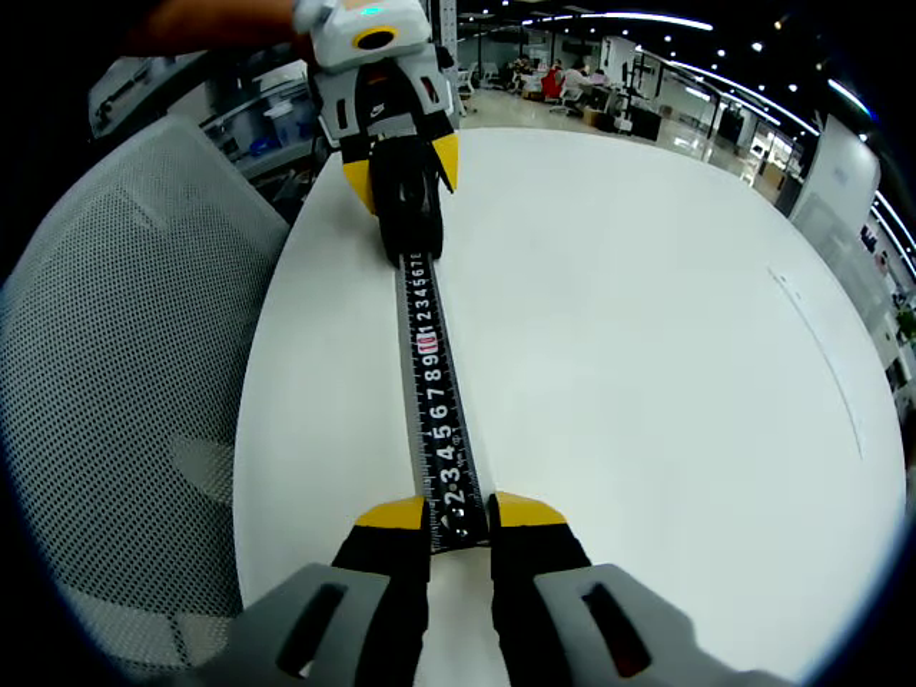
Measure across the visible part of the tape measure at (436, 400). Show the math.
Real size ≈ 2.7 cm
Opposite edges: (406, 407), (458, 396)
Size in pixels = sqrt((458 - 406)^2 + (407 - 396)^2) = 53 px
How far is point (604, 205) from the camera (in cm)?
27.6
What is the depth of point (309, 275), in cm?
21.8
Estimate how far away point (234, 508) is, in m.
0.12
